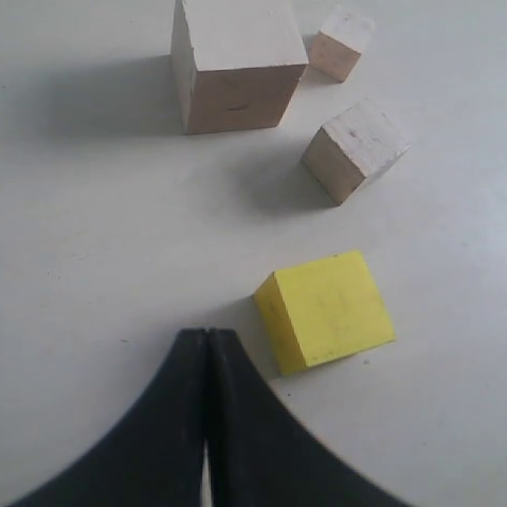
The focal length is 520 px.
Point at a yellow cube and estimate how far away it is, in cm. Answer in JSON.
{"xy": [326, 310], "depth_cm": 30.5}
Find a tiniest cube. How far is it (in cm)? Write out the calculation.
Position in the image: (341, 41)
Edge pixels: (319, 30), (361, 55)
Apparent size = √((361 - 319)² + (55 - 30)²) = 49 px
Real size ≈ 3.9 cm
Depth = focal length · real size / apparent size = 520 · 3.9 / 49 = 41.4 cm
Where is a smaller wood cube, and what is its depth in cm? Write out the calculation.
Position in the image: (355, 147)
Edge pixels: (330, 120), (376, 177)
Apparent size = √((376 - 330)² + (177 - 120)²) = 73 px
Real size ≈ 5.2 cm
Depth = focal length · real size / apparent size = 520 · 5.2 / 73 = 37.0 cm
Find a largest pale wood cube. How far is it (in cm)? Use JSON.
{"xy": [235, 64], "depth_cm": 34.5}
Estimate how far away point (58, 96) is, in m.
0.415
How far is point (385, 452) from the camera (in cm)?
34.5
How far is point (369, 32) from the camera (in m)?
0.430
